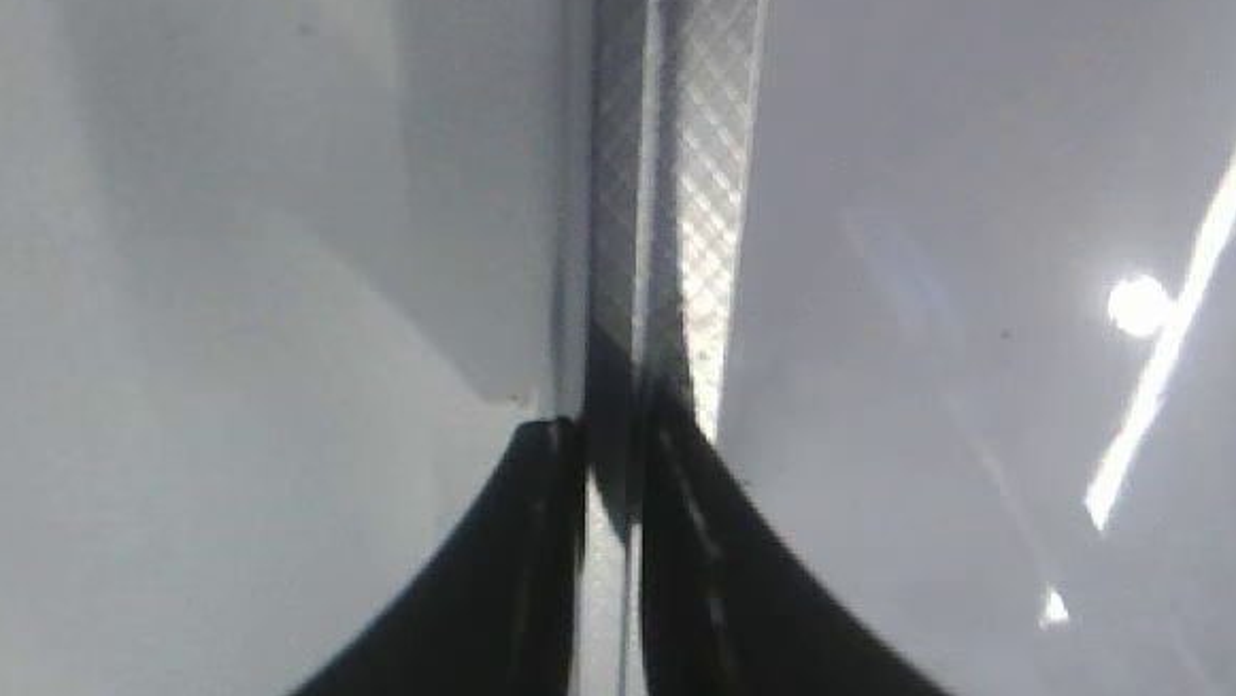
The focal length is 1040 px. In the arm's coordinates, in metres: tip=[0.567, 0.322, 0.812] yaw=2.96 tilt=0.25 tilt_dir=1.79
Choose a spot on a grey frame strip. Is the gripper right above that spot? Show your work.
Grey frame strip: pixel (709, 67)
Going straight down, the gripper lands at: (610, 465)
Gap right in the picture ≈ 0.010 m
Gap up in the picture ≈ 0.049 m
Picture right, in the arm's axes = (cos(yaw), sin(yaw)) = (cos(2.96), sin(2.96)) = (-0.984, 0.181)
Picture up, in the arm's axes = (-sin(yaw), cos(yaw)) = (-0.181, -0.984)
Move = gap right × picture right + gap up × picture up = 0.010 × (-0.984, 0.181) + 0.049 × (-0.181, -0.984) = (-0.019, -0.046) m
Goal = tip + move = (0.567, 0.322) + (-0.019, -0.046) = (0.548, 0.276) m
Distance to move = √((-0.019)² + (-0.046)²) = 0.050 m
Lined up (within 0.02 m)? 0.050 ≥ 0.02, so no
